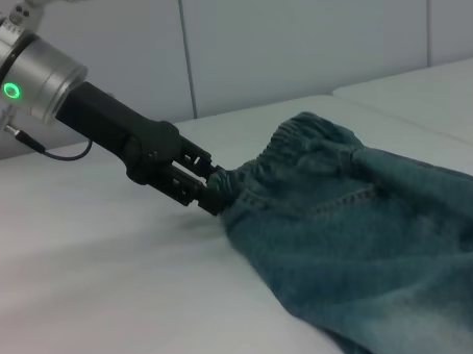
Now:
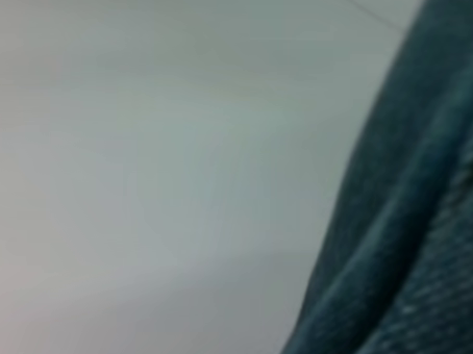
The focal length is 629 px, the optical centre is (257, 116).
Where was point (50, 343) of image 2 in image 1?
[225, 329]
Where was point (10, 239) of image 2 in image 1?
[192, 289]
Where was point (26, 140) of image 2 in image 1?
[188, 241]
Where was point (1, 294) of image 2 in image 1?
[194, 313]
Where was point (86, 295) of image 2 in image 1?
[239, 307]
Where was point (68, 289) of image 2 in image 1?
[228, 306]
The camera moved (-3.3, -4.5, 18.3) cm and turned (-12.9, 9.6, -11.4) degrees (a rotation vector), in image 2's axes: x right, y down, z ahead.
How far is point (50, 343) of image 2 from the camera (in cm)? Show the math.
Same point in image 1: (225, 329)
Lens distortion: small
Corrected for the turn = (225, 329) rotated by (12.9, -9.6, 11.4) degrees = (95, 164)
Shift in y = 164 − 343 = -179 px
Pixels from centre = 164 − 116 = 48 px
Depth = (focal length × move down − pixels from centre × move ahead) ÷ shift = (629 × (-4.5) − 48 × 18.3) ÷ (-179) = (-2830.5 − 878.4) ÷ (-179) = -3708.9 ÷ (-179) = 20.7 cm
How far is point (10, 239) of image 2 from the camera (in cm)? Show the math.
Same point in image 1: (192, 289)
Lens distortion: small
Corrected for the turn = (192, 289) rotated by (12.9, -9.6, 11.4) degrees = (67, 121)
Shift in y = 121 − 239 = -118 px
Pixels from centre = 121 − 116 = 5 px
Depth = (focal length × move down − pixels from centre × move ahead) ÷ shift = (629 × (-4.5) − 5 × 18.3) ÷ (-118) = (-2830.5 − 91.5) ÷ (-118) = -2922 ÷ (-118) = 24.8 cm
